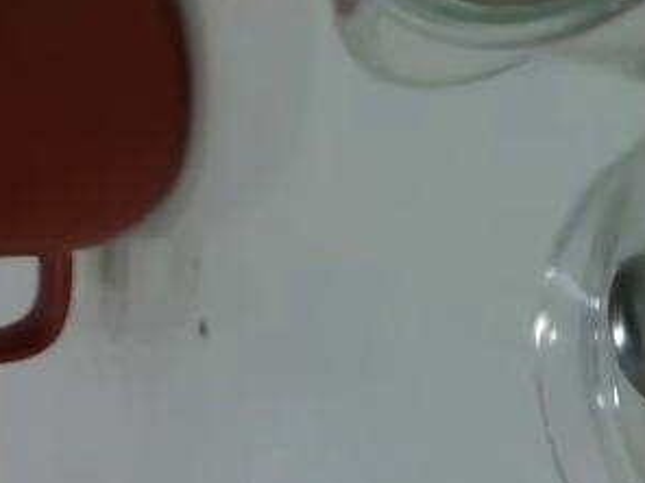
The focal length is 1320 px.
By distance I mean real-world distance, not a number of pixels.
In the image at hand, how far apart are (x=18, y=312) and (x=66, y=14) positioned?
0.169 meters

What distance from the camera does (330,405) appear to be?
0.307m

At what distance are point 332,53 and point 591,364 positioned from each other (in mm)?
98

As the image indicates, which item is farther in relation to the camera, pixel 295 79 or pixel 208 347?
pixel 208 347

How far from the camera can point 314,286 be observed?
0.307m

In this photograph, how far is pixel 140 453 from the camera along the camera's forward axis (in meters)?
0.395

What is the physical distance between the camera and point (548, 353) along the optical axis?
0.242 metres

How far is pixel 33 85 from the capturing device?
0.317 m

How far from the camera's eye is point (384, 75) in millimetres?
277

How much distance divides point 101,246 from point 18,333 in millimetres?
39

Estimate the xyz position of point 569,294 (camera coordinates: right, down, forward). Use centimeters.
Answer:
(4.5, 1.0, 23.6)

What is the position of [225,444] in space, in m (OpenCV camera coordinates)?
(-0.026, 0.054, 0.350)

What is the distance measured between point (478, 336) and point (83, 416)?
0.204m

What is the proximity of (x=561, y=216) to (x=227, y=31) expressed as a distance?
12.2cm

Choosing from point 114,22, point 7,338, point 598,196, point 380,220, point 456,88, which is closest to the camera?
point 598,196

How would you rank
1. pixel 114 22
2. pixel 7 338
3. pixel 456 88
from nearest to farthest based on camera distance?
pixel 456 88, pixel 114 22, pixel 7 338

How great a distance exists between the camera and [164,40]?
339 mm

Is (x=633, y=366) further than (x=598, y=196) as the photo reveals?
No

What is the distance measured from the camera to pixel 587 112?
229 millimetres

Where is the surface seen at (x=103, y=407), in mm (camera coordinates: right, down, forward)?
(-68, 52, 414)

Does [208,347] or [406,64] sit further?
[208,347]

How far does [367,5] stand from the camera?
279 millimetres
